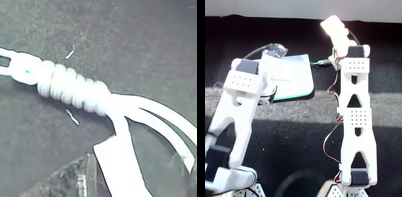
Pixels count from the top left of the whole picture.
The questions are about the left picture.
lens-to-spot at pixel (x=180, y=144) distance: 0.187 m
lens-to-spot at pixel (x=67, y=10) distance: 0.179 m
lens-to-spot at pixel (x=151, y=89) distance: 0.187 m
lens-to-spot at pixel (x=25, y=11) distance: 0.174 m
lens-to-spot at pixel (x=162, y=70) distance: 0.189 m
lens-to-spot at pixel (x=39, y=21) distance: 0.175 m
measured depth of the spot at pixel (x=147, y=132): 0.184 m
